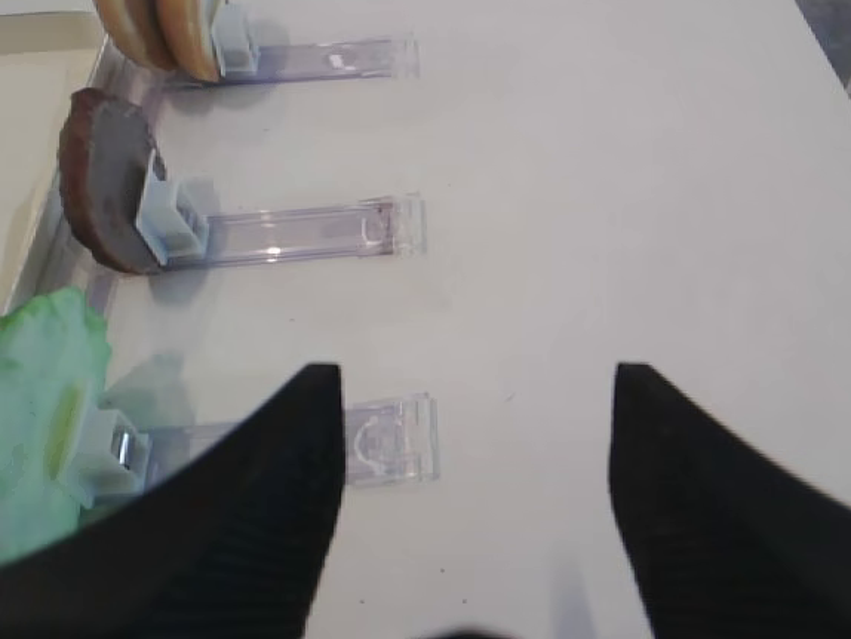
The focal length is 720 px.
To point directly at the lettuce near <46, 417>, which way does the arm need to shift in the wrist camera view, upward or downward?
down

What's the forward offset of the lettuce near <46, 417> from the fingertips along the tool axis? A rough figure will do. Write numbers in words.
one hundred thirty-two millimetres

Tell me which way, left or right, the TCP should go for the lettuce near <46, 417>.
left

